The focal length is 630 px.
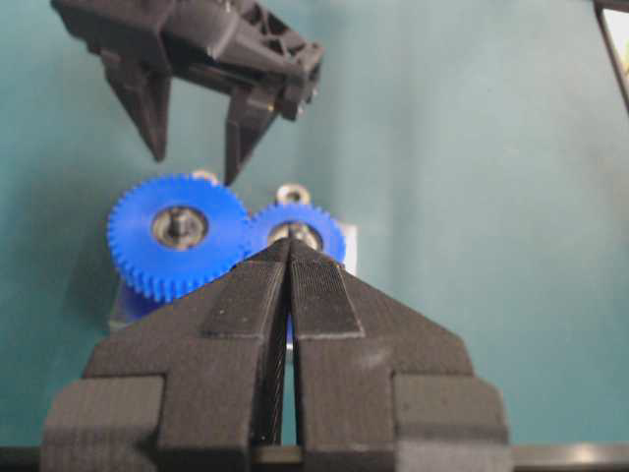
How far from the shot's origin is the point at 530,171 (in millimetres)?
532

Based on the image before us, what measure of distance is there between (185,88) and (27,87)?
13.0cm

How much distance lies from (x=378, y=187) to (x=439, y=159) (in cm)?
6.5

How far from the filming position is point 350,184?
49.9 centimetres

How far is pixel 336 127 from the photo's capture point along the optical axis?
1.754ft

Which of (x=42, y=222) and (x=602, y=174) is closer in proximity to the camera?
(x=42, y=222)

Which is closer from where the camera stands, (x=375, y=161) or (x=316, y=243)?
(x=316, y=243)

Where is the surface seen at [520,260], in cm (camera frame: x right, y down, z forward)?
(16.5, 2.1, 47.5)

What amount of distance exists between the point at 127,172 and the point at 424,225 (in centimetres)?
23.2

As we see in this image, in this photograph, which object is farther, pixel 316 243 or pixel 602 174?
pixel 602 174

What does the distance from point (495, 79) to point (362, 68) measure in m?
0.13

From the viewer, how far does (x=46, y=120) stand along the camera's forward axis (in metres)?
0.50

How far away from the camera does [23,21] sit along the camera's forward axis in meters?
0.57

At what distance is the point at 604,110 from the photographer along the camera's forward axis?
23.33 inches

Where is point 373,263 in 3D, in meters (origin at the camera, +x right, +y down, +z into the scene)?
(0.052, 0.023, 0.457)

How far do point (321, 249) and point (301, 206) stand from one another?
31mm

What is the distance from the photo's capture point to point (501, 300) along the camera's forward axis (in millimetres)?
452

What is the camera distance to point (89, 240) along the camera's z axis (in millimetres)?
439

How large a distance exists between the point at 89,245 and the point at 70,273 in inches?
1.00

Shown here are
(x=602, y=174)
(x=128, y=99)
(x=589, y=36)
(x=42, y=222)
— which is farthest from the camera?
(x=589, y=36)

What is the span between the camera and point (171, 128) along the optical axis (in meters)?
0.51

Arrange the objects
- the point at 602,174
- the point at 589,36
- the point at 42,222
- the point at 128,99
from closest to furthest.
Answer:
the point at 128,99, the point at 42,222, the point at 602,174, the point at 589,36

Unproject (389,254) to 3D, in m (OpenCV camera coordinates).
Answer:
(0.064, 0.016, 0.463)
